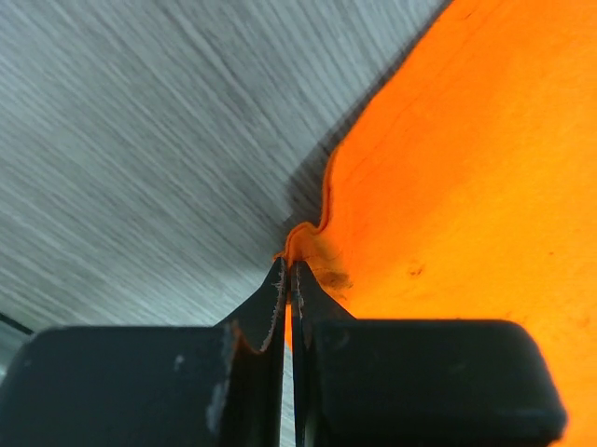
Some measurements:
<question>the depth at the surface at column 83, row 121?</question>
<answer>The depth is 112 millimeters.</answer>
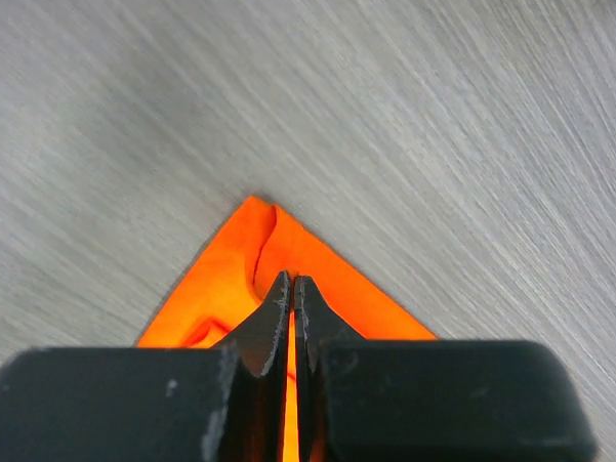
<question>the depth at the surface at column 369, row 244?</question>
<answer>The depth is 258 millimeters.</answer>
